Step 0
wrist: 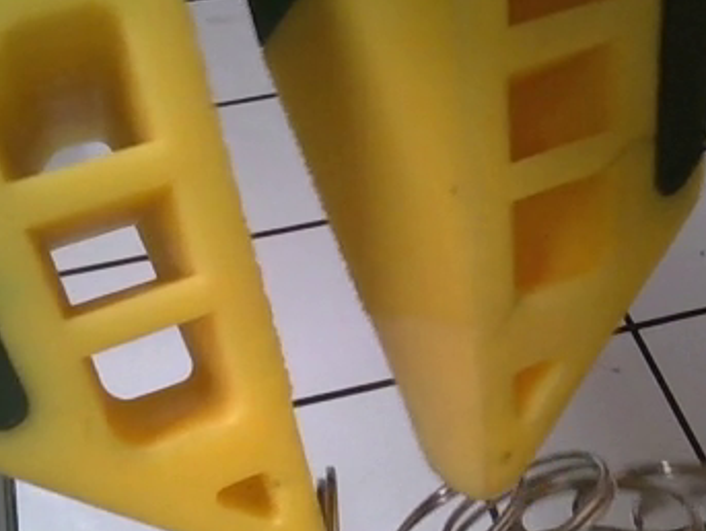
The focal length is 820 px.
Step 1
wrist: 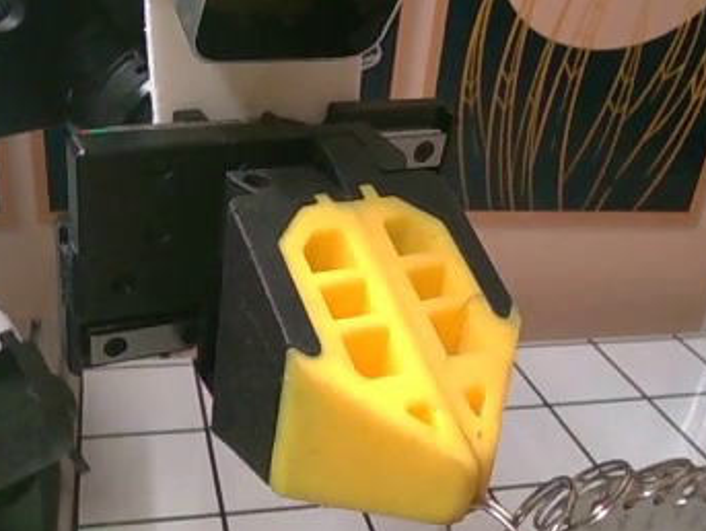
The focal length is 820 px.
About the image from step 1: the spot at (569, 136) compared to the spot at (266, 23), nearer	spot at (266, 23)
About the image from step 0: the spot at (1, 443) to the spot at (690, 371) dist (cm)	38.3
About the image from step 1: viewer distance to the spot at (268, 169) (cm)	17.2
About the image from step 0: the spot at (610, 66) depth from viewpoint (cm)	7.1
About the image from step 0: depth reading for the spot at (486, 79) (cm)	6.6
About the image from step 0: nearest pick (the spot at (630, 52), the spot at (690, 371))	spot at (630, 52)
